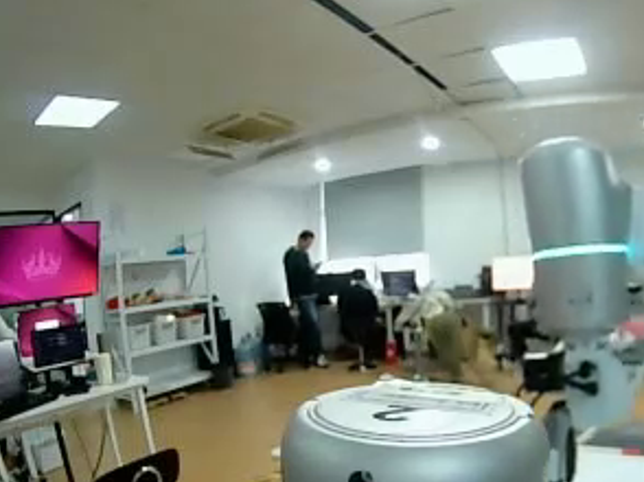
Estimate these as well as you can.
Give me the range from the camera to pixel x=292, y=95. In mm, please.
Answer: Approximately 3796 millimetres.
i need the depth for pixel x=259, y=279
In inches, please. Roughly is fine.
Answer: Approximately 226 inches.
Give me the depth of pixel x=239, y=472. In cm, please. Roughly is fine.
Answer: Approximately 249 centimetres.
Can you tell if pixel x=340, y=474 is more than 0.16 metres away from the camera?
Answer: No.
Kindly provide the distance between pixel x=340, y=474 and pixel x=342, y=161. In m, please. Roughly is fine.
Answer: Approximately 5.50 metres.
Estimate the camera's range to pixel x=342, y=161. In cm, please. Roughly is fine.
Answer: Approximately 547 centimetres.
